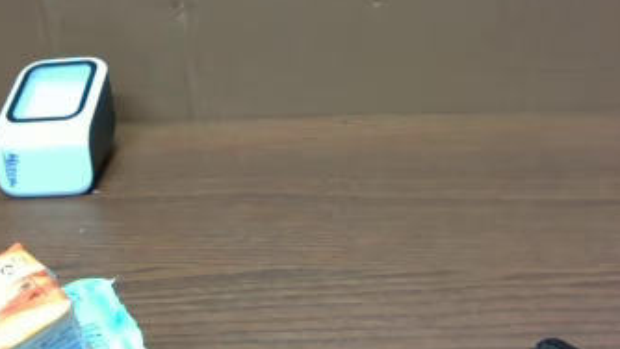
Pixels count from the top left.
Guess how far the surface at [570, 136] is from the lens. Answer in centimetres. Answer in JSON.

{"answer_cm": 56.7}

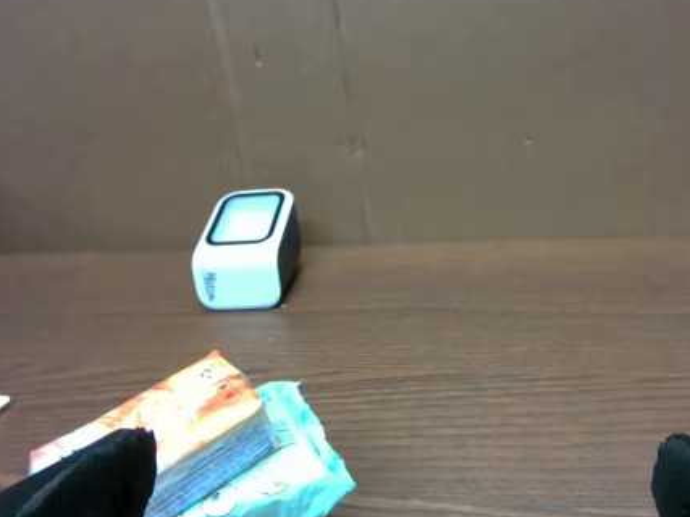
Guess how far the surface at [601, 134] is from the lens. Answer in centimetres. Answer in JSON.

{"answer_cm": 52.2}

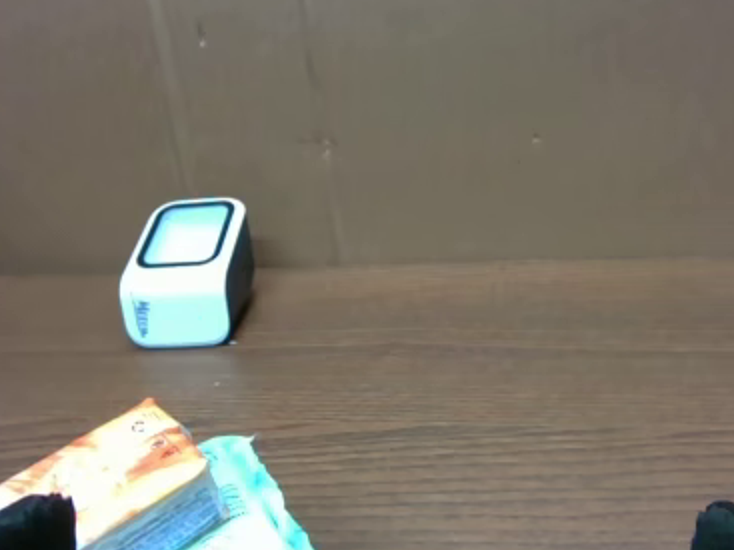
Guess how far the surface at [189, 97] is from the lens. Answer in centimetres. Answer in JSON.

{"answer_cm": 61.7}

